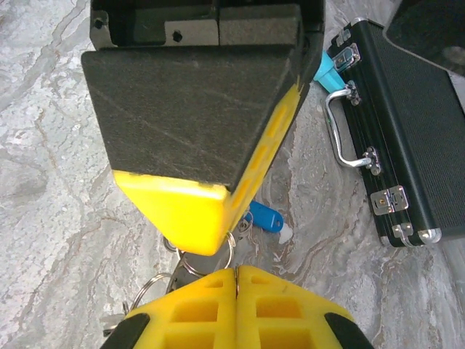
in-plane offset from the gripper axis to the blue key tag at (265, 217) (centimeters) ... right by 2.8 and down by 7.2
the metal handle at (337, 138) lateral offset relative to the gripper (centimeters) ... right by 12.9
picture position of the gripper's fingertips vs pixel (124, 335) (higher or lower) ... higher
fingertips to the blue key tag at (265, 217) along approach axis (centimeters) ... 14.6
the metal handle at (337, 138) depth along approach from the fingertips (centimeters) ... 26.6
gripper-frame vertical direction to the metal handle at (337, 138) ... down
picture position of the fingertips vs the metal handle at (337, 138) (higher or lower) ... lower
